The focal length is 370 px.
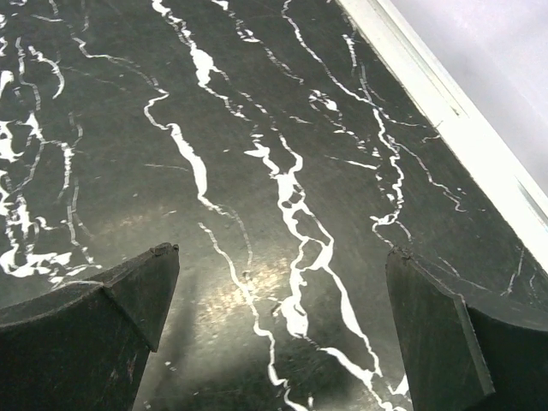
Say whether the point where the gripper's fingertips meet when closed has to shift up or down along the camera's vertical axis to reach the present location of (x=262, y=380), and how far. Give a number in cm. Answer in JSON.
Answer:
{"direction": "down", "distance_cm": 6.5}

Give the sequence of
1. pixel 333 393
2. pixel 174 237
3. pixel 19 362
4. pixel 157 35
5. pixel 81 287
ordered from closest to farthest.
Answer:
1. pixel 19 362
2. pixel 81 287
3. pixel 333 393
4. pixel 174 237
5. pixel 157 35

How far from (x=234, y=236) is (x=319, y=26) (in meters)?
0.162

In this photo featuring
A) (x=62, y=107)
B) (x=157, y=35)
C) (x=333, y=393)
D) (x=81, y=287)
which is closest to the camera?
(x=81, y=287)

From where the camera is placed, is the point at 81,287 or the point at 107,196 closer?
the point at 81,287

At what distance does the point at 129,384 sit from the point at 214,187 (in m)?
0.118

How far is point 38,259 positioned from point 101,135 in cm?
7.3

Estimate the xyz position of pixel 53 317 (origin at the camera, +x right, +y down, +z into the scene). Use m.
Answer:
(-0.045, 0.023, 0.078)

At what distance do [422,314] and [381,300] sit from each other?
3.72 inches

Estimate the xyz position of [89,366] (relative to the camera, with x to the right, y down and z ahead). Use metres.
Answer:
(-0.043, 0.038, 0.088)

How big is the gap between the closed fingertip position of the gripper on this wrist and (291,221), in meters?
0.059

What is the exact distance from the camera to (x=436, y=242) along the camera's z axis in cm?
21.0

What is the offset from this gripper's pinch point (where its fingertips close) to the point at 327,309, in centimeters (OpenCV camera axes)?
(2.6, 3.5, 4.2)

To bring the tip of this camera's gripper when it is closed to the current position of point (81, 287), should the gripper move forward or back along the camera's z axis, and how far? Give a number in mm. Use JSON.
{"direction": "back", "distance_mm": 49}

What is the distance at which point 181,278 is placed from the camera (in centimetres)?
19.1

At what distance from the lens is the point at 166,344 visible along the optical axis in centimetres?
18.0

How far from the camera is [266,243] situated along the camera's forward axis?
0.660ft

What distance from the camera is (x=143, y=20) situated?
0.246 meters

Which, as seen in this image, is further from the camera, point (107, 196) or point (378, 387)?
point (107, 196)

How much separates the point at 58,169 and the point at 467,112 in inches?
10.31

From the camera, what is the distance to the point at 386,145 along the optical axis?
230mm

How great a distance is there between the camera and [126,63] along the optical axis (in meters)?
0.233

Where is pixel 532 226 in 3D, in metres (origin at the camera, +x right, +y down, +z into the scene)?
(0.165, 0.013, 0.224)

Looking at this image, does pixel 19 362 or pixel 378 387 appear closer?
pixel 19 362

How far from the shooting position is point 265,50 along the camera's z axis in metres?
0.246

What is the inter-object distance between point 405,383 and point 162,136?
0.188 metres

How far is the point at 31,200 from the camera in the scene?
0.652 feet
